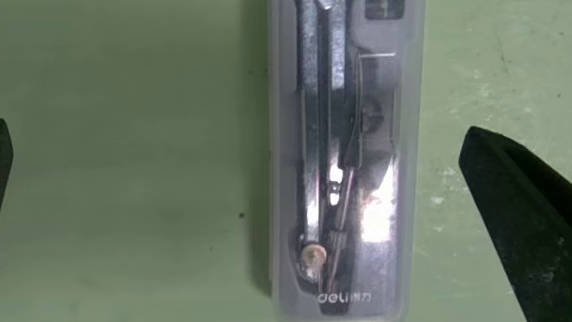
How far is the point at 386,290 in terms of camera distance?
0.541ft

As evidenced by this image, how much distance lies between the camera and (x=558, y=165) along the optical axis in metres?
0.17

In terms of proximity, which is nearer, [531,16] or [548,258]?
[548,258]

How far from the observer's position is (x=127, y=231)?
165 mm

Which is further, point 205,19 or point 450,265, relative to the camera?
point 450,265

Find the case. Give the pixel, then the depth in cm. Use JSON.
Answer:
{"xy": [348, 103], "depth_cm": 15.1}

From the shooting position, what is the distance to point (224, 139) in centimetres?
16.2

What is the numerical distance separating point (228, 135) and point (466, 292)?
8.1cm

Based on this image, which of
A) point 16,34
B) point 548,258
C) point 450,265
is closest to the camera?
point 548,258

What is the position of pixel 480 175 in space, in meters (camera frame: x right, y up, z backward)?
(0.036, -0.003, -0.122)

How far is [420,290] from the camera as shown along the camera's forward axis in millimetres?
180

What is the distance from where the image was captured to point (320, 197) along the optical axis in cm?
15.7

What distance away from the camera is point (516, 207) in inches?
4.27

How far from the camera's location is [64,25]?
5.88 inches

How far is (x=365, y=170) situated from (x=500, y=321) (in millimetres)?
67

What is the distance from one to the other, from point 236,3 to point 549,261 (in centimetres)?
9.4

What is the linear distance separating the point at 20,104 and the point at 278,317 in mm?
90

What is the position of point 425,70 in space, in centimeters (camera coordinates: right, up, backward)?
(3.5, 2.3, -16.4)
